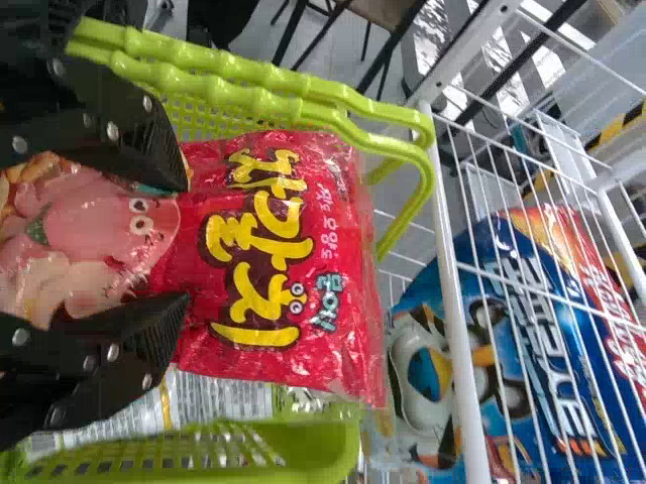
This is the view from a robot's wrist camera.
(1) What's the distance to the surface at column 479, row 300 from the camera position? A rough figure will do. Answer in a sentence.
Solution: The surface at column 479, row 300 has a depth from the camera of 40 centimeters.
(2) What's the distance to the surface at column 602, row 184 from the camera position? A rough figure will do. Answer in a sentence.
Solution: The surface at column 602, row 184 has a depth from the camera of 45 centimeters.
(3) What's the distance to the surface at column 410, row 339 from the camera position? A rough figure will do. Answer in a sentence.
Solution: The surface at column 410, row 339 has a depth from the camera of 44 centimeters.
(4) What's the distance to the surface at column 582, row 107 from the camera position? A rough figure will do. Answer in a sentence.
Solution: The surface at column 582, row 107 has a depth from the camera of 208 centimeters.
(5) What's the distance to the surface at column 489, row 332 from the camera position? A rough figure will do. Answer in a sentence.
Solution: The surface at column 489, row 332 has a depth from the camera of 38 centimeters.
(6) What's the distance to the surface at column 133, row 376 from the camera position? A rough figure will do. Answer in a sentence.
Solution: The surface at column 133, row 376 has a depth from the camera of 14 centimeters.
